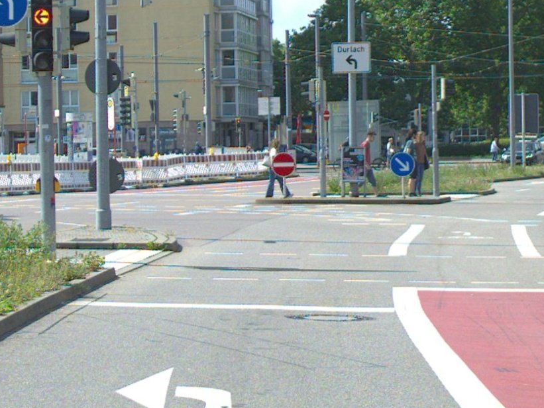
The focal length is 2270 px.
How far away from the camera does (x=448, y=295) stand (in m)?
22.8

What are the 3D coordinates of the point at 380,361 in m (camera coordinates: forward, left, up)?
(15.79, -0.75, -1.08)

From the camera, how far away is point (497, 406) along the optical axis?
1317cm

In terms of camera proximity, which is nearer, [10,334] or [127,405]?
[127,405]

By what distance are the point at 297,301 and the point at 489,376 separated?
6.91 metres

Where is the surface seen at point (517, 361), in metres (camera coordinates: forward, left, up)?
(15.80, -1.70, -1.09)

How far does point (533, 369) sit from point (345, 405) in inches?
101

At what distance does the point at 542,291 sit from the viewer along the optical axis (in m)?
23.7

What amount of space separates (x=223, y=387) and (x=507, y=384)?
183cm

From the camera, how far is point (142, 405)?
1291 centimetres

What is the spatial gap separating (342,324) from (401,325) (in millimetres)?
515

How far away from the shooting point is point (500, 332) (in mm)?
18432

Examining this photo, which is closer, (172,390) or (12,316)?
(172,390)

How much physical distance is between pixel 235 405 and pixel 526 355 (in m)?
4.02

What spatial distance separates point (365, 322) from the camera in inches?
766

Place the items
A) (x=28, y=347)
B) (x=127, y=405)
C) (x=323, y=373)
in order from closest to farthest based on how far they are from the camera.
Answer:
(x=127, y=405) → (x=323, y=373) → (x=28, y=347)

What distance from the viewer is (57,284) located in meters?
20.5

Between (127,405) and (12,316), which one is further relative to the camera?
(12,316)

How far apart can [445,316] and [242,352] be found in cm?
414

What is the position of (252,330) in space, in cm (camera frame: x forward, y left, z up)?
(1792, 15, -100)

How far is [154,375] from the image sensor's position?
14471mm

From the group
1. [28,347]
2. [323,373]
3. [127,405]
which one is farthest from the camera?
[28,347]

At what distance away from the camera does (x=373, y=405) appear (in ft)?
43.2
